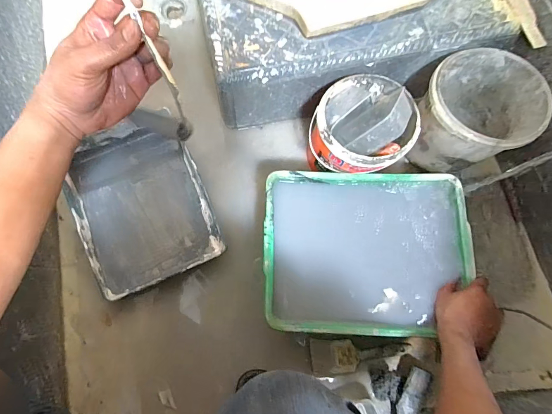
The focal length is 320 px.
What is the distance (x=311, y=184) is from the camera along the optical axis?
677 millimetres

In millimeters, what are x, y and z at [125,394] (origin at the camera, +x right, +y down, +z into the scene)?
(-319, 396, 653)

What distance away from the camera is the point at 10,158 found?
0.889ft

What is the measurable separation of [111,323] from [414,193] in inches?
27.49

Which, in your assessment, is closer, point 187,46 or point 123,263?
point 123,263

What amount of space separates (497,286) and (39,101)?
2.974 feet

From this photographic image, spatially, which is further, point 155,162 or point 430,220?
point 155,162

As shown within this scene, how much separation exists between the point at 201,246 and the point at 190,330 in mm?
188

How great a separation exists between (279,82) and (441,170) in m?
0.408

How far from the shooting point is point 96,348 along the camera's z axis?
66.0 cm

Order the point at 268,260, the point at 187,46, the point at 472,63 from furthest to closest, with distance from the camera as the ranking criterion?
the point at 187,46 → the point at 472,63 → the point at 268,260

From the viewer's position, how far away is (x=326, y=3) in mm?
643

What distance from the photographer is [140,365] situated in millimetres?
677

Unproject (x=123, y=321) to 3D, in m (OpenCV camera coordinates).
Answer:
(-0.340, 0.255, 0.689)

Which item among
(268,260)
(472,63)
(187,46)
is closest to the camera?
(268,260)

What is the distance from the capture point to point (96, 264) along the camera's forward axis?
25.67 inches

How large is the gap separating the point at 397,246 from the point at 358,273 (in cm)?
9.3

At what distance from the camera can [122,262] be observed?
2.201ft

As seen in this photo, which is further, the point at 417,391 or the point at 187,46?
the point at 187,46

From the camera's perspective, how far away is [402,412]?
2.126ft

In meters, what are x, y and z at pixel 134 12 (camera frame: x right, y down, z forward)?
(-0.119, -0.163, 0.261)

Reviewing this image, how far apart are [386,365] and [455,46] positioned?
2.161ft

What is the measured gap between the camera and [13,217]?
0.273 meters
